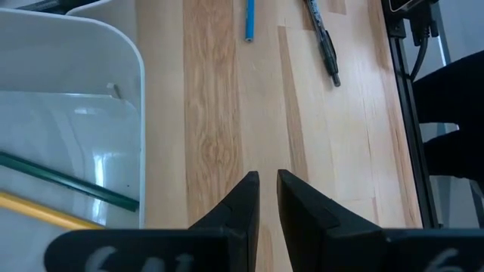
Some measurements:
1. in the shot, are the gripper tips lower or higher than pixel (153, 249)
Higher.
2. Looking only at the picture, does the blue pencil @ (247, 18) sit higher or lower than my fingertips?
Higher.
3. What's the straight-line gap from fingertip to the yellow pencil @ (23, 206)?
About 5.9 in.
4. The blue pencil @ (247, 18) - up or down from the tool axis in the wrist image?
Up.
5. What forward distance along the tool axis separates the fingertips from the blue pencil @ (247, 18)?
About 6.2 in.
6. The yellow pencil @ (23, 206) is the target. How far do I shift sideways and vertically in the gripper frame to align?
Left: 5.7 in; down: 1.3 in.
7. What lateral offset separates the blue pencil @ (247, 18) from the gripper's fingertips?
Left: 0.3 in.
